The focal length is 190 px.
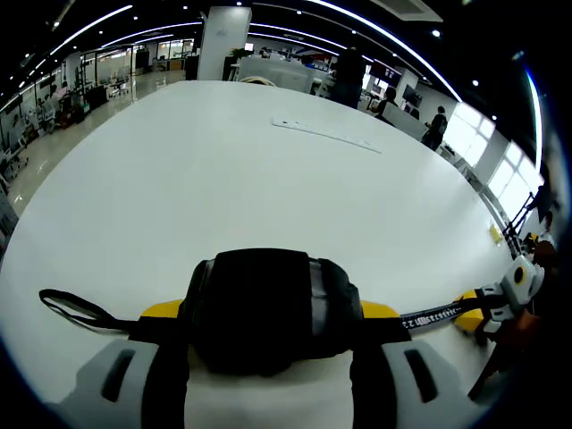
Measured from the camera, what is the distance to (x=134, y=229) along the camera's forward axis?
142mm

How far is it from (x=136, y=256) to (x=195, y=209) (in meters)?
0.075

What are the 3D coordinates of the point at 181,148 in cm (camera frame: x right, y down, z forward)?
(-14.5, -10.5, 24.3)

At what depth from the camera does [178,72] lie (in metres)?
3.375

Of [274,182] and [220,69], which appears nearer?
[274,182]

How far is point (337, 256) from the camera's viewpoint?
176 mm

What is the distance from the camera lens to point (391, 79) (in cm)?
223.4

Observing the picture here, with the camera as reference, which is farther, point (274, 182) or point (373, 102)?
point (373, 102)

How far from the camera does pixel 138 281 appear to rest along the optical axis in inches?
4.49

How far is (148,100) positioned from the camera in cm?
40.7

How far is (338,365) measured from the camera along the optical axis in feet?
0.348

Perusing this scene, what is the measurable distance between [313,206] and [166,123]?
12.96 inches

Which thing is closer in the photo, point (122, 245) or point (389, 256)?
point (122, 245)

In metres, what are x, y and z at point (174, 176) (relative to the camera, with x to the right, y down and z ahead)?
(-0.126, -0.051, 0.200)

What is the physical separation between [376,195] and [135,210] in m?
0.331

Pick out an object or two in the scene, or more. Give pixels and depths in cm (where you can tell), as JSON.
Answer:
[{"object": "white power strip", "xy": [325, 133], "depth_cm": 40.5}, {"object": "dark blade", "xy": [436, 315]}]

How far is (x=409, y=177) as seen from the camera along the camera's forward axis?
15.25 inches

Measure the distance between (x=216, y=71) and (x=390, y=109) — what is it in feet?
14.189
